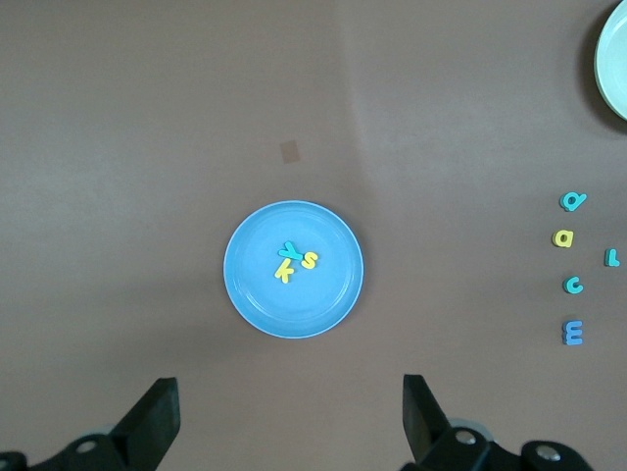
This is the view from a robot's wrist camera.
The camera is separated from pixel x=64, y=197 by 554 mm.
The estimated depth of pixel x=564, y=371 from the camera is 573 mm.
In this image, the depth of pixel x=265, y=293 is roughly 557 mm.
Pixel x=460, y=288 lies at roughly 563 mm from the camera.
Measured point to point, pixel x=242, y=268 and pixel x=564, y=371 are 511 mm apart.
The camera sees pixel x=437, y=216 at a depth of 553 mm.
